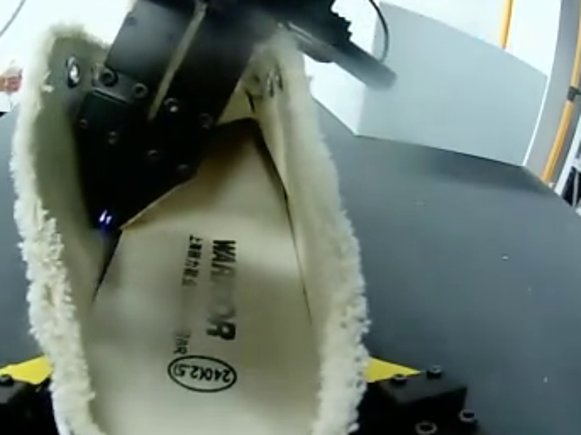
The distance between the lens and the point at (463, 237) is 8.8 inches.
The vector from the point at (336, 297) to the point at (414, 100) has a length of 12.9 inches.
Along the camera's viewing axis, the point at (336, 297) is 3.2 inches out.
